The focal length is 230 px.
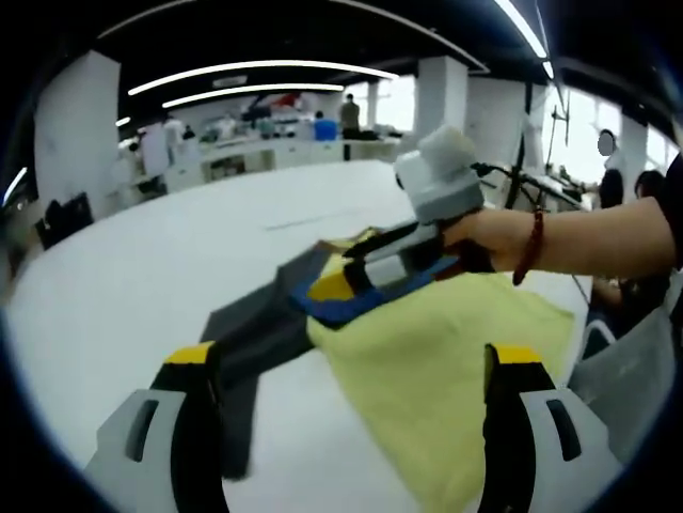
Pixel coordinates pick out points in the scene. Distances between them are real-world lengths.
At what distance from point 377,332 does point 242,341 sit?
0.158 metres

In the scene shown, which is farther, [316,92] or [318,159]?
[316,92]

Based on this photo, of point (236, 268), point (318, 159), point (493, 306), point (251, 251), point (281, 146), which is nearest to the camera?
point (493, 306)

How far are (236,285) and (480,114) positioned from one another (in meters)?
5.329

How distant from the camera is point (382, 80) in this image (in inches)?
192.46

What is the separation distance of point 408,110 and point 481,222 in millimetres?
5744

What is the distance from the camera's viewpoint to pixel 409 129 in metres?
4.785

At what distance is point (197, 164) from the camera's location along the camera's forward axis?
5.480 feet

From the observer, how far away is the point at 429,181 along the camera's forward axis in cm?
17.2

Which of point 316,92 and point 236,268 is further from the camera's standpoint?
point 316,92

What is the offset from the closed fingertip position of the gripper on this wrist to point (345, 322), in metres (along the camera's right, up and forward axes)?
(-0.003, -0.034, 0.135)

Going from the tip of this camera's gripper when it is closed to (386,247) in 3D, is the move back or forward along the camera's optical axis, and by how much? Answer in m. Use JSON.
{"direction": "forward", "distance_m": 0.081}

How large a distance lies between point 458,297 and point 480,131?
506.1 cm

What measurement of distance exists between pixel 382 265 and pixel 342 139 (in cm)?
271.6

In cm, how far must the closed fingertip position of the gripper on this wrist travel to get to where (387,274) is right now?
8.8

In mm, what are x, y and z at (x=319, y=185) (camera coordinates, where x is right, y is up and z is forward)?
(-106, 226, 760)

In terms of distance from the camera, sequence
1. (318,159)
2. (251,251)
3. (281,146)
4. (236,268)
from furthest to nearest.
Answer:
(318,159)
(281,146)
(251,251)
(236,268)

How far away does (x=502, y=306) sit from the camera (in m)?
0.281

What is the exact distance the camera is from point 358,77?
5303mm

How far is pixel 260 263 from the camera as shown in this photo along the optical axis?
0.365 m

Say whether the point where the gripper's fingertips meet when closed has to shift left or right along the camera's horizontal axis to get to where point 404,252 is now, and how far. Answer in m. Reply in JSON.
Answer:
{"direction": "right", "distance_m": 0.050}

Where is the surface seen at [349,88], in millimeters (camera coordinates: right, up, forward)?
(-25, 4930, 5617)

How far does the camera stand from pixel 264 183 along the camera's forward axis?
800 millimetres

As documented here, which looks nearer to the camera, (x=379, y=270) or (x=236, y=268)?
(x=379, y=270)

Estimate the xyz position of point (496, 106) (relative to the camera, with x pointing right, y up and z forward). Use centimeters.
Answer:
(303.5, 298.6, 324.4)

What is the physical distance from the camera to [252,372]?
19.6 cm

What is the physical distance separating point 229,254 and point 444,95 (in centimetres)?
458.6
